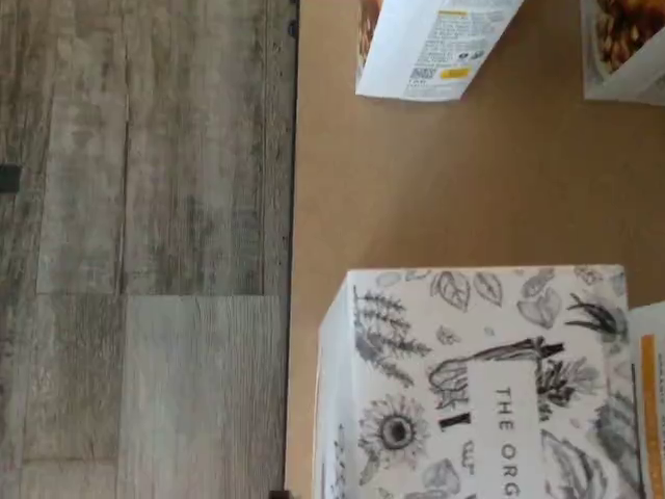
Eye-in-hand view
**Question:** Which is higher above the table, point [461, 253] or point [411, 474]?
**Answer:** It's point [411, 474].

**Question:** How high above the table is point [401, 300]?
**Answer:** Its height is 183 millimeters.

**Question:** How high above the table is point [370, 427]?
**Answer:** It's 184 millimeters up.

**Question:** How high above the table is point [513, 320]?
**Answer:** Its height is 185 millimeters.

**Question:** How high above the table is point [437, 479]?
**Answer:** It's 186 millimeters up.

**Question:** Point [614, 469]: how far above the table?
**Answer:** Its height is 188 millimeters.

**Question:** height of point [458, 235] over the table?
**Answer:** Its height is 0 millimeters.

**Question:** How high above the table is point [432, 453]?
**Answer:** Its height is 186 millimeters.

